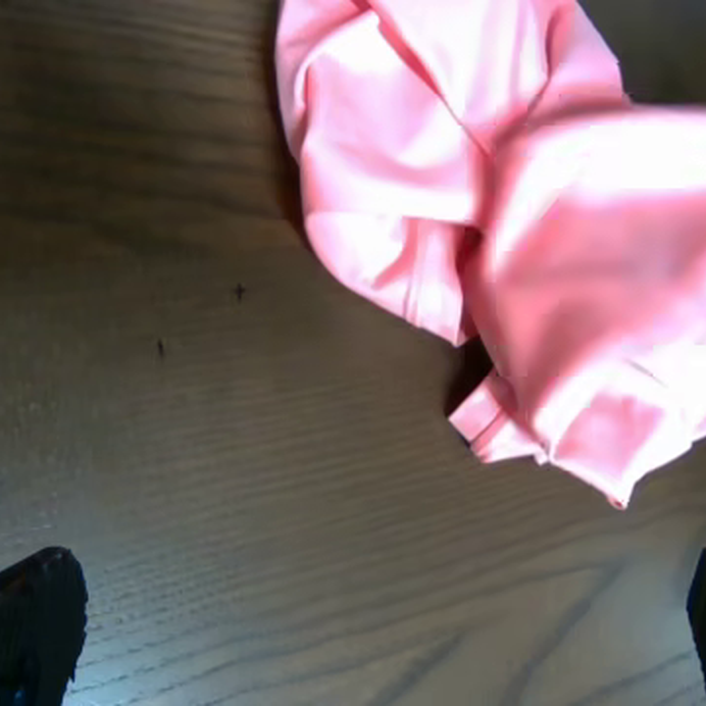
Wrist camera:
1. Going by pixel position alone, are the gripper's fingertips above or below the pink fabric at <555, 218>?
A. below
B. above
A
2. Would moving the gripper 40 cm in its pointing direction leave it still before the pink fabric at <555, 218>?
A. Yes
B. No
B
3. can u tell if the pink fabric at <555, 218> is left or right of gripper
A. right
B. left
A
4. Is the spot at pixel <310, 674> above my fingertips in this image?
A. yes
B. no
B
